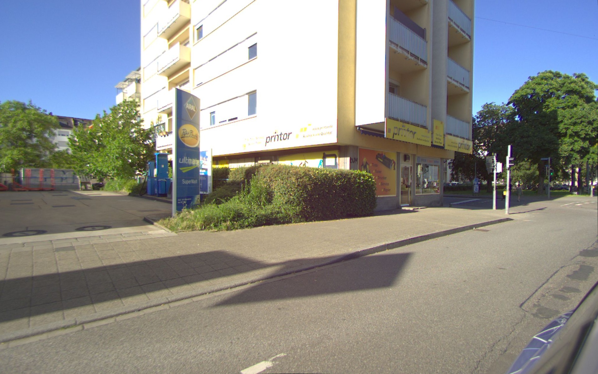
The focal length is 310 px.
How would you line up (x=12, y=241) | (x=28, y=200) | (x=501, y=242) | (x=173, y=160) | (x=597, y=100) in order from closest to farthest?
(x=12, y=241), (x=501, y=242), (x=173, y=160), (x=28, y=200), (x=597, y=100)

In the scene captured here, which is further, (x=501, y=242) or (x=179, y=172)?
(x=179, y=172)

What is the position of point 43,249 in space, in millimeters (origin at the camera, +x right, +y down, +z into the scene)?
(-4742, 1200, 5837)

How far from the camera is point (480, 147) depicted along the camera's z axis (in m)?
40.0

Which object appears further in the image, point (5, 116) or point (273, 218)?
point (5, 116)

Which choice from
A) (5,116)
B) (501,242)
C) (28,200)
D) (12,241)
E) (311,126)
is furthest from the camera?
(5,116)

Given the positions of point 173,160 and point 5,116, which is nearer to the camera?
point 173,160

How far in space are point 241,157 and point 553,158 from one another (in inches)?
1513

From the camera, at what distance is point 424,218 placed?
37.9ft

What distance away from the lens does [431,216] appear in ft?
40.3

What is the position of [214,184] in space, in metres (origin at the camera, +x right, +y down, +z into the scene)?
(-3.63, 0.02, 13.98)

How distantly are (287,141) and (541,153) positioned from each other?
111ft

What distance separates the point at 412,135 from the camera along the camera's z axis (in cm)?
1356

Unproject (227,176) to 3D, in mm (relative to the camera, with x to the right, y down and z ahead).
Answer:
(-2960, -278, 13573)

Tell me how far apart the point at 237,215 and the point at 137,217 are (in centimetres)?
348

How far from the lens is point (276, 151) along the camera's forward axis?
55.6 ft

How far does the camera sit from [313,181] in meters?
10.4

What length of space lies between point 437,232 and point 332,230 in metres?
3.06

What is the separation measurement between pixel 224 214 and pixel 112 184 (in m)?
19.5

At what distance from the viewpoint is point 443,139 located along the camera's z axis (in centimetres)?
1794

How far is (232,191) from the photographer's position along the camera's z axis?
11.3 m

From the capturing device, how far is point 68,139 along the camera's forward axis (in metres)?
23.1

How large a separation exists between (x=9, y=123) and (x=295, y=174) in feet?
134
